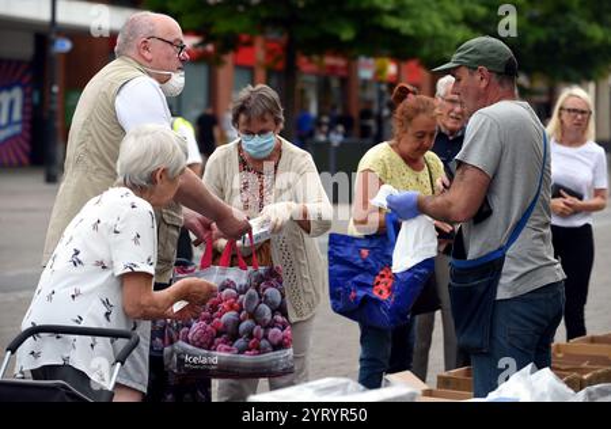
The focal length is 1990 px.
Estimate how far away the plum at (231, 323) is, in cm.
822.1
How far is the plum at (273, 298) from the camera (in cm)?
836.3
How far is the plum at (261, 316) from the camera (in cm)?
829.2
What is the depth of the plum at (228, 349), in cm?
817.4
